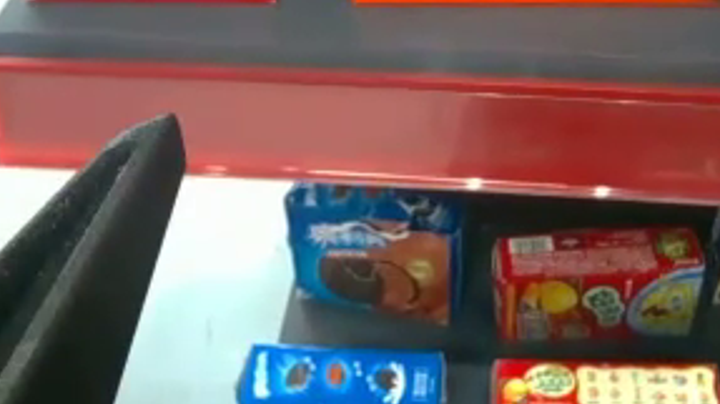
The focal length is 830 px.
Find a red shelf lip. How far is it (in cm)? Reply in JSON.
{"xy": [640, 136], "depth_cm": 24.3}
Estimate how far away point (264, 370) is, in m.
0.49
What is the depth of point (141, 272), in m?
0.11
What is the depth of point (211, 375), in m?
1.04
